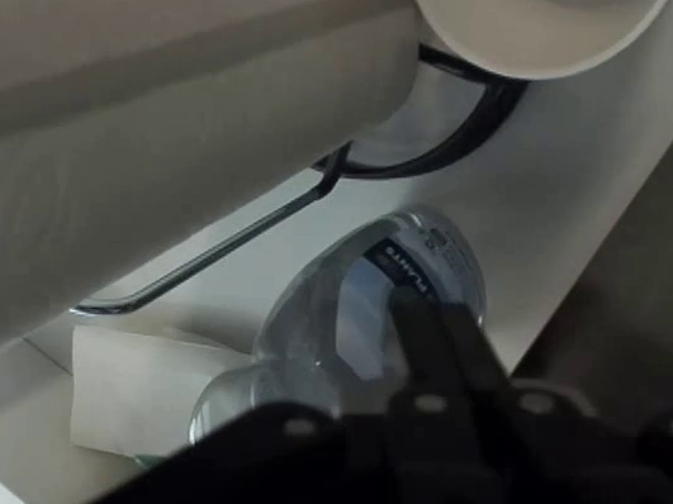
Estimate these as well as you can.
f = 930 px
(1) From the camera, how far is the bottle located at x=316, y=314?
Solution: Looks like 37.3 centimeters.
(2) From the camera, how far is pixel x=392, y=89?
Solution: Looks like 38.8 centimeters.
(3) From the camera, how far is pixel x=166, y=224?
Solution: Looks like 25.1 centimeters.
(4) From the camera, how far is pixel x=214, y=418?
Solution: Looks like 32.3 centimeters.
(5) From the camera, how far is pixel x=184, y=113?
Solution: Looks like 24.5 centimeters.
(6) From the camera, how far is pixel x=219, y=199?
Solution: Looks like 27.6 centimeters.
